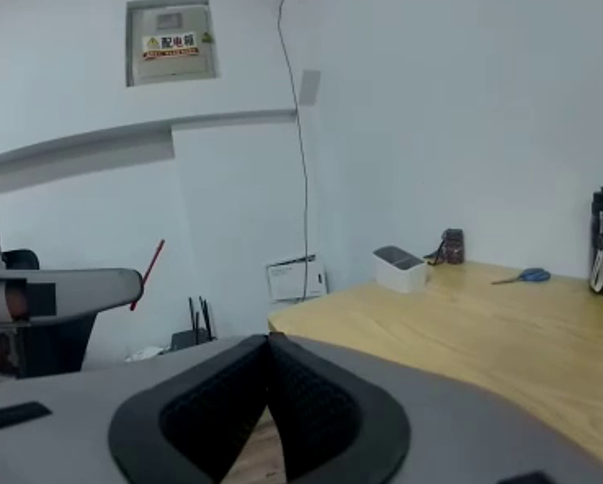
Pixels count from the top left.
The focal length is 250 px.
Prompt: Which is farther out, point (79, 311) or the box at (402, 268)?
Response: box at (402, 268)

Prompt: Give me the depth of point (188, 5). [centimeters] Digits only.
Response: 90.2

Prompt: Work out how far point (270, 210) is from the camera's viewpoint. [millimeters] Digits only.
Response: 1217

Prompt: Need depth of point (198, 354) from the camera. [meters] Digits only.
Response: 0.087

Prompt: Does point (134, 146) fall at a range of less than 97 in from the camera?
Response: Yep

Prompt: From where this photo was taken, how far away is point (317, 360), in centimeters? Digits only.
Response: 8.7

